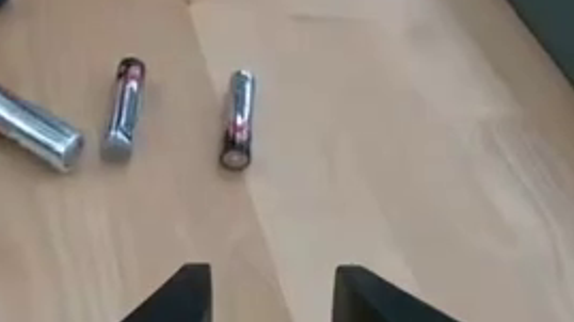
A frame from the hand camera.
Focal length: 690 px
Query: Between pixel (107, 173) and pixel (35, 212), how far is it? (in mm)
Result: About 28 millimeters.
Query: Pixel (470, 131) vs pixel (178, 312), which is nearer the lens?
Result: Pixel (178, 312).
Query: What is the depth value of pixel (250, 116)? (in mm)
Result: About 247 millimeters.
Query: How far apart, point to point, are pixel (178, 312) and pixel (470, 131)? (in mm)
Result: About 226 millimeters.
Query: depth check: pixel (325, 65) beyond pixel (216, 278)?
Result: Yep.
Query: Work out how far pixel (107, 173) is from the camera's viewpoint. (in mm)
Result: About 216 millimeters.
